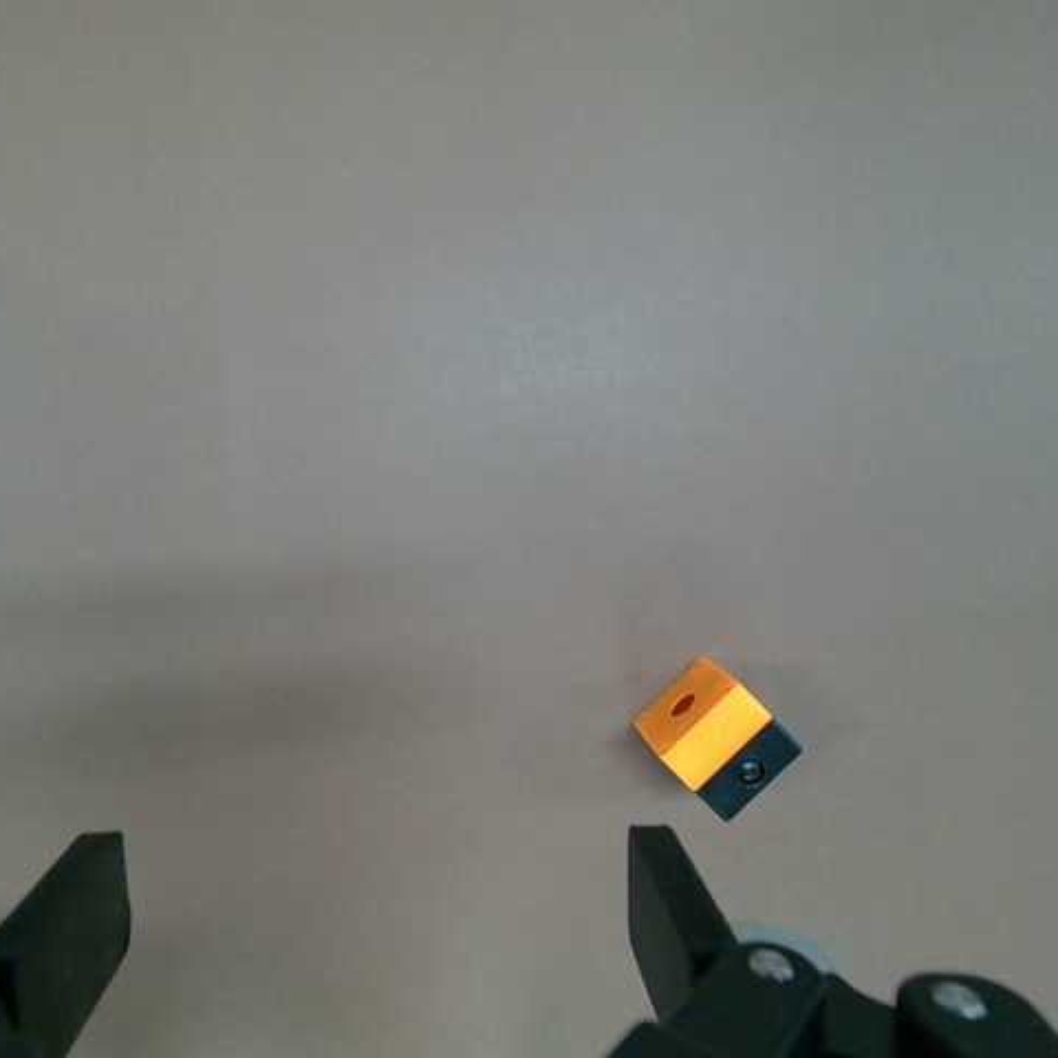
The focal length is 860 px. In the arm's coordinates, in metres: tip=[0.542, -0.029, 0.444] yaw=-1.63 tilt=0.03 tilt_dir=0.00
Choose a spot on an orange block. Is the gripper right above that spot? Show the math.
Orange block: pixel (713, 735)
Spot straight below the gripper: (415, 561)
Error right in the image ≈ 0.194 m
Error up in the image ≈ -0.108 m
Image right, in the arm's axes = (cos(yaw), sin(yaw)) = (cos(-1.63), sin(-1.63)) = (-0.059, -0.998)
Image up, in the arm's axes = (-sin(yaw), cos(yaw)) = (0.998, -0.059)
Move = error right × image right + error up × image up = 0.194 × (-0.059, -0.998) + (-0.108) × (0.998, -0.059) = (-0.119, -0.187) m
New position = tip + move = (0.542, -0.029) + (-0.119, -0.187) = (0.423, -0.216) m
Distance to move = √((-0.119)² + (-0.187)²) = 0.222 m
Lined up (within 0.02 m)? 0.222 ≥ 0.02, so no
